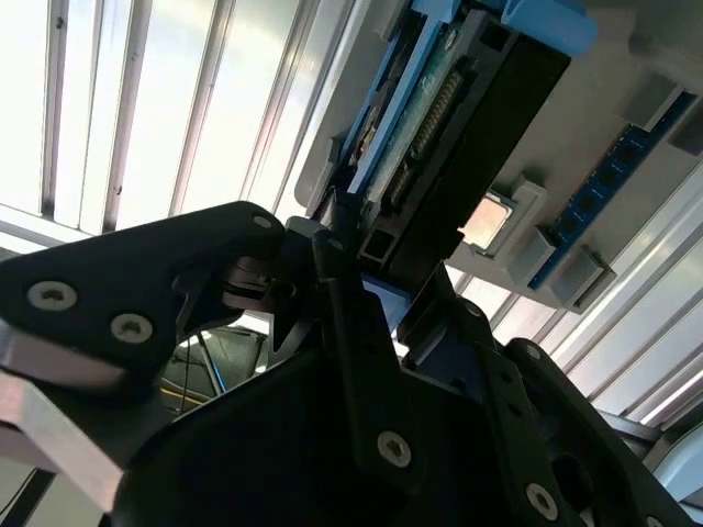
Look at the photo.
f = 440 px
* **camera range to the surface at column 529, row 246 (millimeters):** 271
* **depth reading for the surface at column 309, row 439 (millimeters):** 68
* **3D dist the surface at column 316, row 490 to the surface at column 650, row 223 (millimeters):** 301
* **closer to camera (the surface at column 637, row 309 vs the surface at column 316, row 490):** surface at column 316, row 490
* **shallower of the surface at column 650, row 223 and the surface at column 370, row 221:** surface at column 370, row 221
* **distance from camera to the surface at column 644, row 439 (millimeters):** 393
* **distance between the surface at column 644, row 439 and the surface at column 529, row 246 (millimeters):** 263
